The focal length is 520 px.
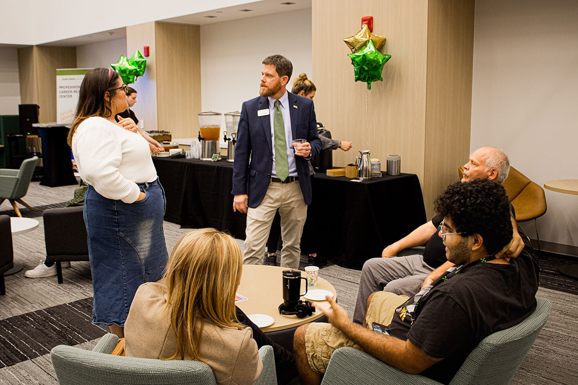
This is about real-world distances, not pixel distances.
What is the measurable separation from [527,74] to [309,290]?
361 centimetres

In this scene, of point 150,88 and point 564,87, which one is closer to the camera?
point 564,87

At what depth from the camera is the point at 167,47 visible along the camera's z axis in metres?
8.36

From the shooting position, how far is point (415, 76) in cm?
479

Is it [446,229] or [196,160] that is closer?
[446,229]

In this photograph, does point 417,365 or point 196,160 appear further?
point 196,160

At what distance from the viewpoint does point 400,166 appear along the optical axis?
5.01m

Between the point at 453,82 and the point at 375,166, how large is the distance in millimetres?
1234

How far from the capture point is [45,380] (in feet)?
8.72

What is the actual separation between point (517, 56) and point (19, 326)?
4798 mm

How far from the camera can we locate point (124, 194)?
237 centimetres

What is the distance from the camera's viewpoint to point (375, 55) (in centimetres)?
471

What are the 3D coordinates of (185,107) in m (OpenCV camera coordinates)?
(-1.75, -1.43, 8.69)

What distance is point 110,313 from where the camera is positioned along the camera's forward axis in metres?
2.58

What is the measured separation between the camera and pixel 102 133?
2.32 m

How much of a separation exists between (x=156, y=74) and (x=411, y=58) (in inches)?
192

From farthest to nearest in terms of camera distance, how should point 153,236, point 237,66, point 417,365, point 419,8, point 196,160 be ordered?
point 237,66 > point 196,160 > point 419,8 > point 153,236 > point 417,365

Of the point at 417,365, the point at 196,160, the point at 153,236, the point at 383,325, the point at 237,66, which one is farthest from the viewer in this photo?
the point at 237,66

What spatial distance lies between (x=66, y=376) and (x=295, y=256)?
2636 millimetres

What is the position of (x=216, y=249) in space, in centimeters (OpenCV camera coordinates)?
(-20, 16, 143)

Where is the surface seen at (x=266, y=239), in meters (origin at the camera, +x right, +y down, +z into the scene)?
(-0.17, 0.34, 3.73)

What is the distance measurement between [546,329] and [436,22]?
2853 mm

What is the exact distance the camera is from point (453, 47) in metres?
4.98
